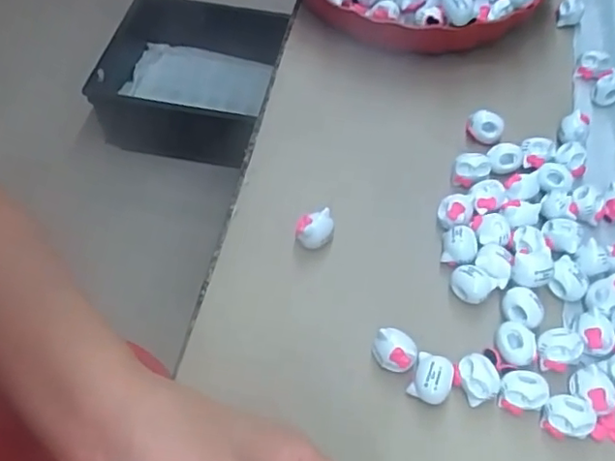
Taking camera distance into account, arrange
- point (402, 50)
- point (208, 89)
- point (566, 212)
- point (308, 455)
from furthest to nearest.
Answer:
1. point (208, 89)
2. point (402, 50)
3. point (566, 212)
4. point (308, 455)

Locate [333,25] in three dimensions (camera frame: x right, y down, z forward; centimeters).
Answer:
(2.2, -16.8, 47.4)

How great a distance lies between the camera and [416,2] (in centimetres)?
43.5

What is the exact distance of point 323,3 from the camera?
1.500ft

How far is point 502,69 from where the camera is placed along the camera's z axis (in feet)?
1.574

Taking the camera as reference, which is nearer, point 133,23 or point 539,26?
point 539,26

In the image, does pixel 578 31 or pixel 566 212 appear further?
pixel 578 31

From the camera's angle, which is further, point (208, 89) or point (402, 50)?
point (208, 89)

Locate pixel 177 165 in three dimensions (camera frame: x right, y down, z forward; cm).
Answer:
(-29.8, -15.1, 133.6)

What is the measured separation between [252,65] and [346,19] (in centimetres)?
102.0

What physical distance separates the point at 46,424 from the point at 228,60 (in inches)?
51.14

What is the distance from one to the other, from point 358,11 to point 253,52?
100.7 cm

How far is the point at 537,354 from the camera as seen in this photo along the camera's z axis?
33.3 cm

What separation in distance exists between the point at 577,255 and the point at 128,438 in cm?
28.3

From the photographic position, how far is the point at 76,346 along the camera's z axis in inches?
9.96

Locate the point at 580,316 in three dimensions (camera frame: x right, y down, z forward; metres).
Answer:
(0.165, 0.052, 0.348)

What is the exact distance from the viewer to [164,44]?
56.52 inches

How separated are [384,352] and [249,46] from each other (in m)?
1.215

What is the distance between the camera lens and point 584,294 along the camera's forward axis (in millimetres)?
352

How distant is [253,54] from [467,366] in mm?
1232

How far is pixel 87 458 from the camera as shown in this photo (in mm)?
230

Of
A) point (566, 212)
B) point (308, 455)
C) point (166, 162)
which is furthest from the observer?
point (166, 162)

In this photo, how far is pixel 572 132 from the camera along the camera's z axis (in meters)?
0.413
